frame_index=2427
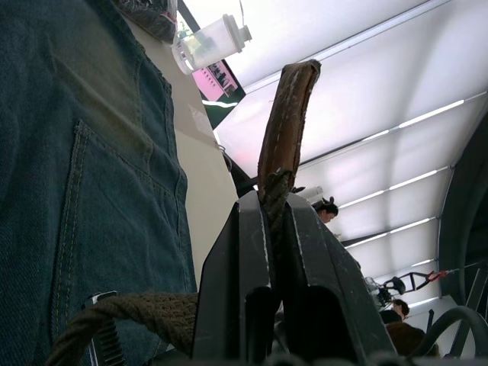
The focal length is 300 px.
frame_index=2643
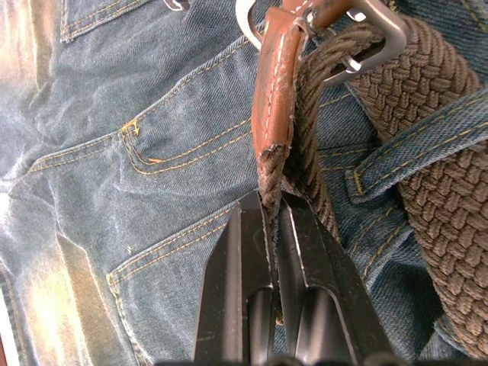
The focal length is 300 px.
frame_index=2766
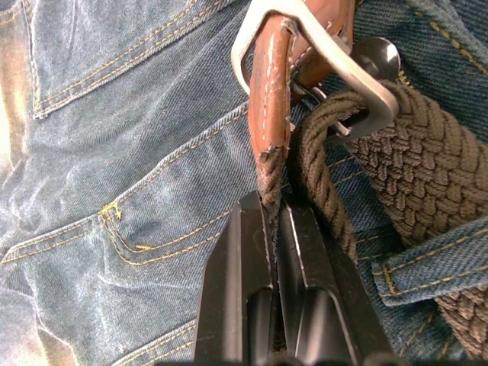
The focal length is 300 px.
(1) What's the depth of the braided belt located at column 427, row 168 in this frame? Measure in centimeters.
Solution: 7.2
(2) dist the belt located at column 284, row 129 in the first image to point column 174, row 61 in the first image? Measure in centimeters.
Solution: 58.2
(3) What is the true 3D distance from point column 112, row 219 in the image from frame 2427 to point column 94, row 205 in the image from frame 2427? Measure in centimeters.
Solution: 1.8
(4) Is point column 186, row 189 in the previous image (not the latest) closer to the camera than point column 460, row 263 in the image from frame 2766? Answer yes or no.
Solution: No
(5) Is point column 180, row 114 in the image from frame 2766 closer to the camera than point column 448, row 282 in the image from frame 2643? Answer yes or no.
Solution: No
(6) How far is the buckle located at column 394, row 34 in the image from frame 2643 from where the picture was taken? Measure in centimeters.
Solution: 7.3
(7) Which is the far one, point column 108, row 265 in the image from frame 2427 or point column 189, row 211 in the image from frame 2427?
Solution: point column 189, row 211 in the image from frame 2427
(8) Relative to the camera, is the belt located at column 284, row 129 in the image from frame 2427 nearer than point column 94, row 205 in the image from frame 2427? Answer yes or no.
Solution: Yes
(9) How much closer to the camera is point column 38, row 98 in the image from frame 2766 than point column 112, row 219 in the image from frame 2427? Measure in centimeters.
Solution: 3.1
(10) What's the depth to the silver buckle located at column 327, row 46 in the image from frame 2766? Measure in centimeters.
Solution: 6.2
